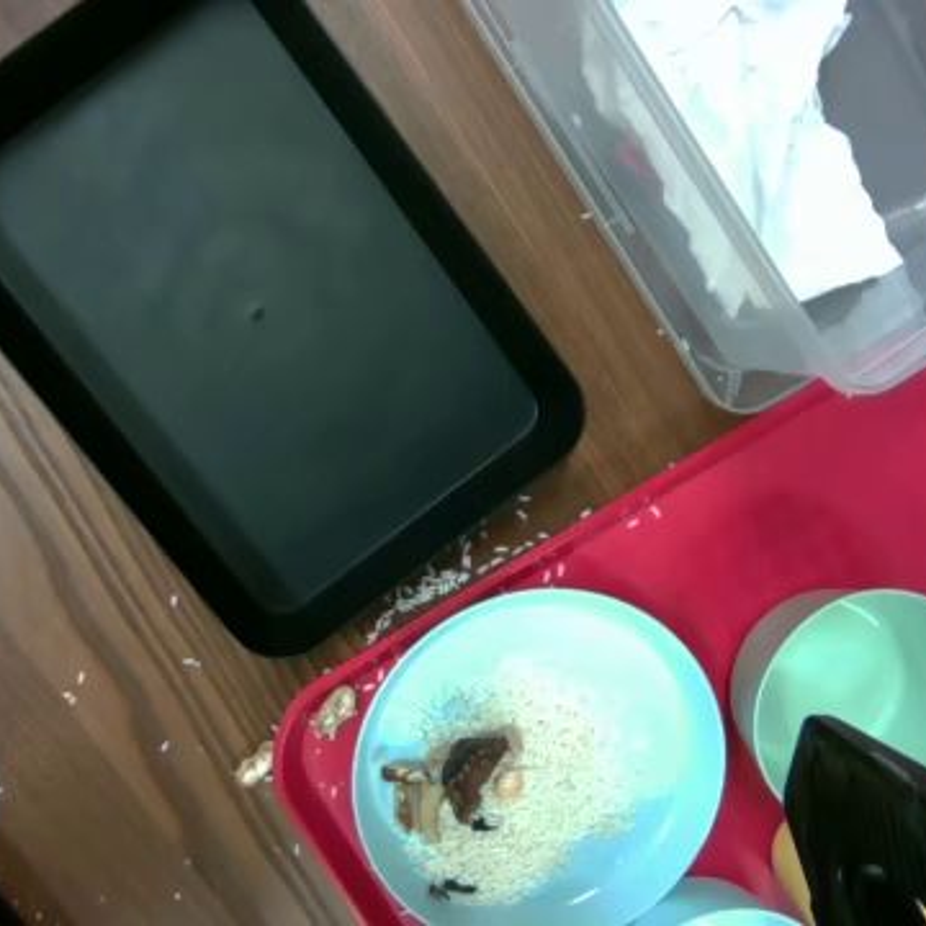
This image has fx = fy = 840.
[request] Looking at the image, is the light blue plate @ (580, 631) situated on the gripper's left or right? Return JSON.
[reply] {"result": "right"}
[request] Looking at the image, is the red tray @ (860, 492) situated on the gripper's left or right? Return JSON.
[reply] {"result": "right"}
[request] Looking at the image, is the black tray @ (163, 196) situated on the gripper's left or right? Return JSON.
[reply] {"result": "left"}
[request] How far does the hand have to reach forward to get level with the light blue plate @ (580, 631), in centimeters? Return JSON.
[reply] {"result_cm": 26.7}
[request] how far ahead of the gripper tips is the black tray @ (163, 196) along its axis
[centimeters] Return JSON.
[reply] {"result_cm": 33.2}
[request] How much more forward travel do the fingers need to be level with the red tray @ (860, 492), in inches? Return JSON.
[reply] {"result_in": 12.3}
